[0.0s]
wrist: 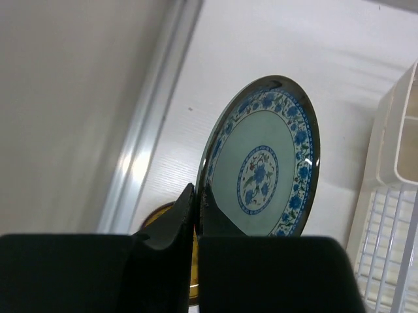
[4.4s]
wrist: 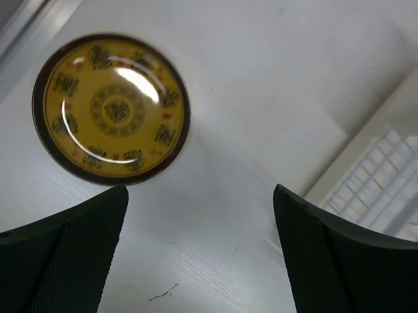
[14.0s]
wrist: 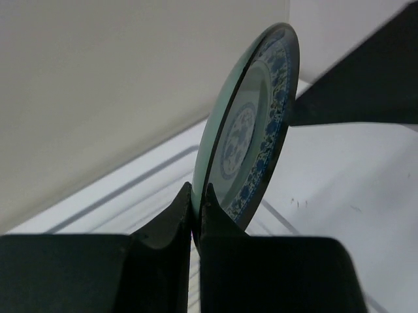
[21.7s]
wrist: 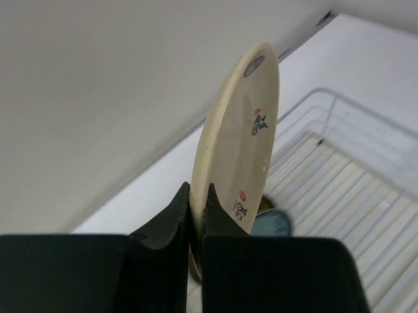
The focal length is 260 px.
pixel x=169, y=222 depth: 8.9 centimetres.
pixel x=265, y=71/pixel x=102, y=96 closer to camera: Pixel x=265, y=71.
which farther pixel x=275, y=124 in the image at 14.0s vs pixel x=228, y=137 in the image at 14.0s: Pixel x=275, y=124 in the image at 14.0s.
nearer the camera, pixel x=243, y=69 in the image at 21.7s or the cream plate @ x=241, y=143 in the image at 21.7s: Pixel x=243, y=69 in the image at 21.7s.
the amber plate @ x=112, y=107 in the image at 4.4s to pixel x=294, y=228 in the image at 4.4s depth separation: 15.8 centimetres.
